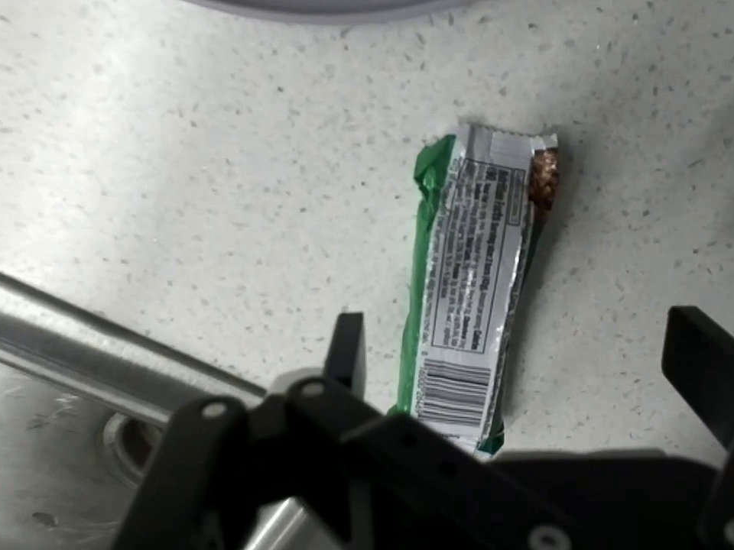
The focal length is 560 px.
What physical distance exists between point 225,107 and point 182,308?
0.282 ft

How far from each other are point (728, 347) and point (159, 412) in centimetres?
23.1

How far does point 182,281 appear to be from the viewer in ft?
0.740

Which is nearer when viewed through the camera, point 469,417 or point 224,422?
point 224,422

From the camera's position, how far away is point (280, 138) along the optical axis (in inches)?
7.63

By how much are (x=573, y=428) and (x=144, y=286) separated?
7.63 inches

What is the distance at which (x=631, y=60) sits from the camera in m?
0.171

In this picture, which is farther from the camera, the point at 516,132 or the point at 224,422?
the point at 516,132

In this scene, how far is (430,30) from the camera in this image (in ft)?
0.566

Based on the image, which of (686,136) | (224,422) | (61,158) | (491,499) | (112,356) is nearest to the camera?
(491,499)

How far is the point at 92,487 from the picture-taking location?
491 mm

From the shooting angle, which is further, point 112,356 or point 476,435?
point 112,356

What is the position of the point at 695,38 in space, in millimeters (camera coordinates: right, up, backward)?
(103, 74, -166)

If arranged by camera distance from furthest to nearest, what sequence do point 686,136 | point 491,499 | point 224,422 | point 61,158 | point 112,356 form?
point 112,356
point 61,158
point 686,136
point 224,422
point 491,499

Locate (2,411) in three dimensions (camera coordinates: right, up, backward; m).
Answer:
(-0.276, -0.104, -0.449)

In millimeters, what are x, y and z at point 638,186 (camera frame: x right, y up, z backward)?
(96, 31, -191)

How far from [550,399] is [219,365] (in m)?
0.144

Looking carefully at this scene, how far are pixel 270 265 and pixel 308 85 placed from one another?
71 millimetres

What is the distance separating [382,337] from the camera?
0.232 m

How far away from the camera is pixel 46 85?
7.54 inches

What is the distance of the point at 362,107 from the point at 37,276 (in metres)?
0.146

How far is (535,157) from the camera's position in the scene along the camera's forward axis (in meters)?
0.179

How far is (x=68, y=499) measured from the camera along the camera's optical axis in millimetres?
498
